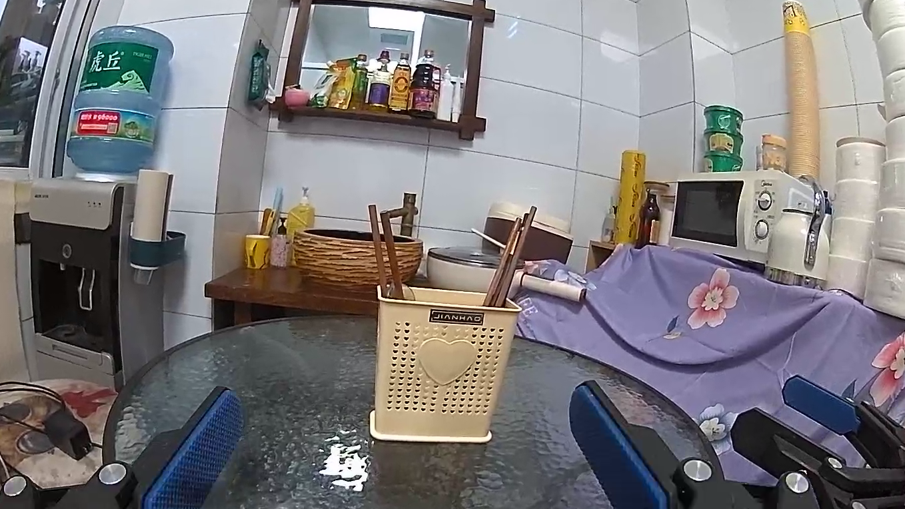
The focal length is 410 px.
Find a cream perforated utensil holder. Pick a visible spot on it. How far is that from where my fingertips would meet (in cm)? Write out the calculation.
Where the fingertips would meet: at (407, 375), depth ≈ 13.1 cm
Cream perforated utensil holder: at (445, 364), depth ≈ 39.9 cm
Forward = object depth - fingertip depth = 39.9 - 13.1 = 26.8 cm
Right of the fingertips ≈ 3.8 cm
Down from the fingertips ≈ 6.0 cm
Total distance = sqrt(forward^2 + right^2 + down^2) = sqrt(26.8^2 + 3.8^2 + 6.0^2) = 27.7 cm
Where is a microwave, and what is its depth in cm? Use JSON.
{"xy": [734, 218], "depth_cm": 85.7}
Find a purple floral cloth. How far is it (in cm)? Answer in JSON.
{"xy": [742, 314], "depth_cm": 69.9}
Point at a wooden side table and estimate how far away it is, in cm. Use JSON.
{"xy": [282, 287], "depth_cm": 108.2}
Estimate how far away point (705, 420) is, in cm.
63.2
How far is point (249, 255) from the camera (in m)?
1.279
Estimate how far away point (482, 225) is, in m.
1.507
